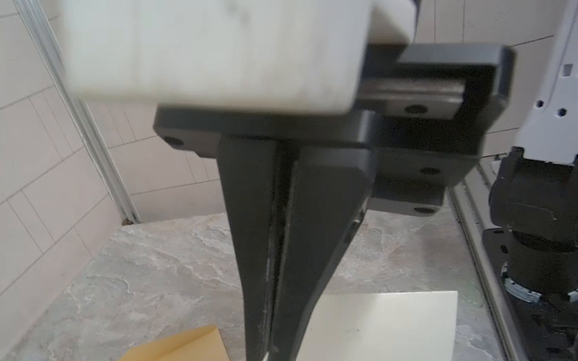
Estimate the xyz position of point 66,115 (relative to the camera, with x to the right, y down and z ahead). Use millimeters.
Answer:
(-504, -139, 746)

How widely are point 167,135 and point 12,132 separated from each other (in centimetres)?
70.6

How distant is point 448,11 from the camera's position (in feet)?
2.080

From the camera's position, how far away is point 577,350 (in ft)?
1.129

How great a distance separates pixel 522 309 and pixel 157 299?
489 millimetres

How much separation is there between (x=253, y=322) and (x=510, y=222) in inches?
14.07

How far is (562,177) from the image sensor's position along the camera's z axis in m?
0.355

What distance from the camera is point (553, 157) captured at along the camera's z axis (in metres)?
0.357

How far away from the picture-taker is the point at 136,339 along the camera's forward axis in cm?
47.3

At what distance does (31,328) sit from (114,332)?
0.203 metres

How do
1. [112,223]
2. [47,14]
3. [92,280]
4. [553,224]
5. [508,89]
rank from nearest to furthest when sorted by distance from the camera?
1. [508,89]
2. [553,224]
3. [92,280]
4. [47,14]
5. [112,223]

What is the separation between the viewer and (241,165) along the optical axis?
0.350 ft

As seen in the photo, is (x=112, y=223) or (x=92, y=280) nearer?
(x=92, y=280)

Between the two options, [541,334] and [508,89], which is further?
[541,334]

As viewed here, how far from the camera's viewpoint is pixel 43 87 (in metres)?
0.698

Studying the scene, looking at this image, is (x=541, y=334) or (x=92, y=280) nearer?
(x=541, y=334)

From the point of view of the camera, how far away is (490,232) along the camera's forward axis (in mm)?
513

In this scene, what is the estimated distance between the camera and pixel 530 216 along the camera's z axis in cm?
37.2

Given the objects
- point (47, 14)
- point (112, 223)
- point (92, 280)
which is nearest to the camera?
point (92, 280)

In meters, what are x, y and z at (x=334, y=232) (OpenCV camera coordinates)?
(0.012, 0.014, 0.103)

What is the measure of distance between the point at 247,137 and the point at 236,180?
0.48 inches

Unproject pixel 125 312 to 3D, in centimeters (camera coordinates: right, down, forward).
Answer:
(-27.7, 20.7, 53.2)

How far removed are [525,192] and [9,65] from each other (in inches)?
32.73
